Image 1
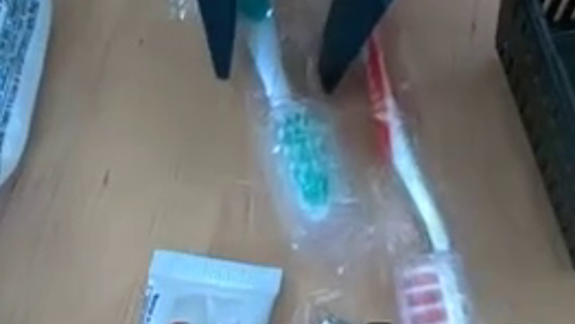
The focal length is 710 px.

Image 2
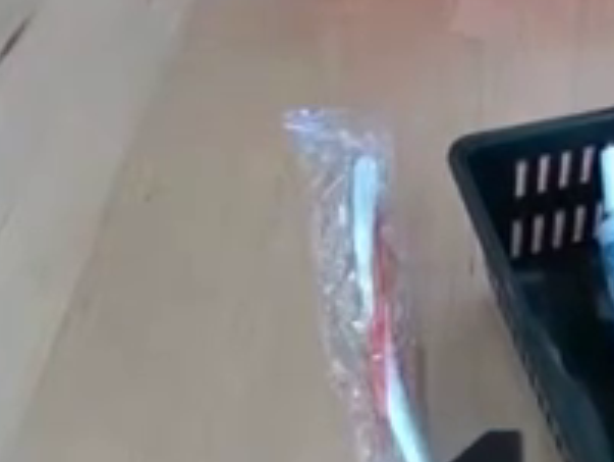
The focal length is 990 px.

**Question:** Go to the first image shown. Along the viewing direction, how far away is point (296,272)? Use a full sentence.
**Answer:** Point (296,272) appears at a camera distance of 0.208 meters.

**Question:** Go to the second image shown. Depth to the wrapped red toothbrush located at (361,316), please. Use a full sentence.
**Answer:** From the look of it, the wrapped red toothbrush located at (361,316) is 0.300 meters from the camera.

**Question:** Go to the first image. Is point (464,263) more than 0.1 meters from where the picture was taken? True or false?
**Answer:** True.

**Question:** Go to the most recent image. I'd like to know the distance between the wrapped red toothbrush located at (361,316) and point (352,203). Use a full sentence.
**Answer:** The wrapped red toothbrush located at (361,316) and point (352,203) are 0.042 meters apart.

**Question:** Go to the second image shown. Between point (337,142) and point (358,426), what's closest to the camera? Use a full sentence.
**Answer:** Looking at point (337,142) and point (358,426), the camera sits closer to point (358,426).

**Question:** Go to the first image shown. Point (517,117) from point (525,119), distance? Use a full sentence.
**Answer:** The estimated distance from point (525,119) to point (517,117) is 0.008 meters.

